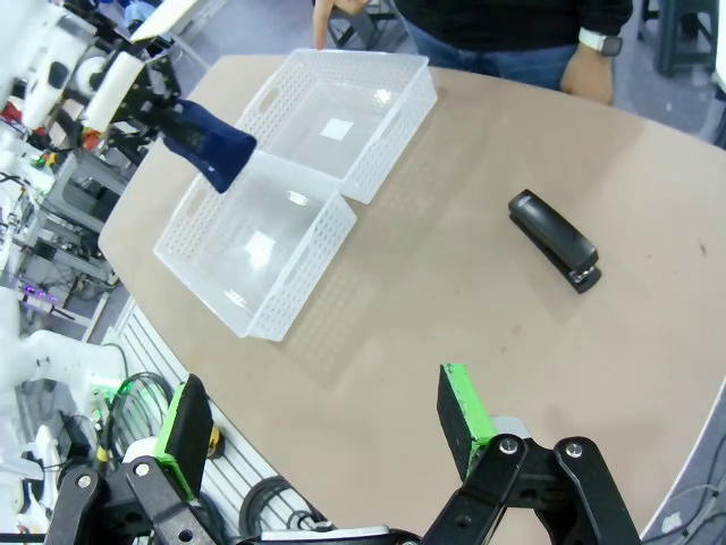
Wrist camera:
[request] Estimate how far from the lens pixel <406, 160> is. Use meters.
[reply] The camera is 0.533 metres from pixel <406, 160>.
[request] How far back from the lens is pixel <369, 158>, in meters?
[reply] Estimated at 0.488 metres.
[request] Looking at this photo, is pixel <94, 427> farther from the camera than pixel <323, 426>? (Y/N)
[reply] Y.
[request] How far is pixel <454, 338> to pixel <369, 158>, in meters?
[reply] roughly 0.237 metres
[request] What is the direct line distance between pixel <692, 195> and pixel <406, 160>, in meters?
[reply] Approximately 0.365 metres.
[request] which one closer to camera, pixel <567, 143> or pixel <692, 195>?
[reply] Pixel <692, 195>, by the look of it.
